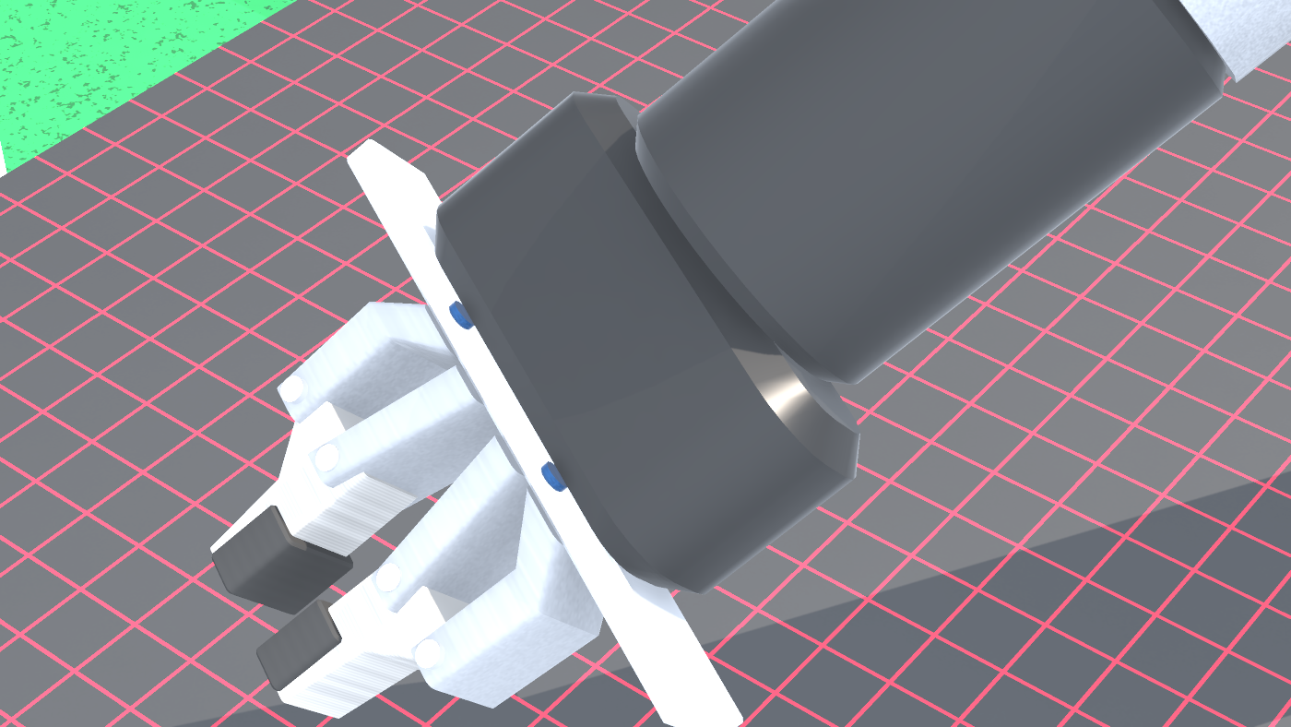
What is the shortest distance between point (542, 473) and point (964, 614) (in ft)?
0.645

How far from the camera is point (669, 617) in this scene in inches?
14.61

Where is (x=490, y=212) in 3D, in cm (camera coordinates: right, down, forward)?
(-2.5, -2.4, 38.9)

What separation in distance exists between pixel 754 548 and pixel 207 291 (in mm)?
296

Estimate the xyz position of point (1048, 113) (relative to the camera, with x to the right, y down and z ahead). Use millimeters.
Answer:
(58, -36, 348)

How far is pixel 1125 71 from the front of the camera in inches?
13.66

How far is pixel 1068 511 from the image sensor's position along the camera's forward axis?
0.569 meters

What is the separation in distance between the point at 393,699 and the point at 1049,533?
15.6cm

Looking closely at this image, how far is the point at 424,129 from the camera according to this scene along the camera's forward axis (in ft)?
2.260

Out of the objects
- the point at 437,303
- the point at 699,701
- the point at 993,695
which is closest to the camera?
the point at 699,701

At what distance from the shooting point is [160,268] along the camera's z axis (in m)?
0.640

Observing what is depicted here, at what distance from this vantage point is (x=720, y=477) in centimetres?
35.8

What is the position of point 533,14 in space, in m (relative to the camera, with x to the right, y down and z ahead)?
(-0.034, -0.105, 0.735)

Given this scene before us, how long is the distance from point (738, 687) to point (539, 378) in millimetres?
171

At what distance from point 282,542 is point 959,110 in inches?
5.19

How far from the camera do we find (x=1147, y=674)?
530 mm

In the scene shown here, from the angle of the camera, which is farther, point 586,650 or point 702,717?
point 586,650

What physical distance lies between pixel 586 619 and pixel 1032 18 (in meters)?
0.115

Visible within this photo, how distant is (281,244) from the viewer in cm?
64.8

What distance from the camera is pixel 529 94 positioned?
702 millimetres

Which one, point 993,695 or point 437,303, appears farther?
point 993,695

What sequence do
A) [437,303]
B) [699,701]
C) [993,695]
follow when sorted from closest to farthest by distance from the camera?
1. [699,701]
2. [437,303]
3. [993,695]
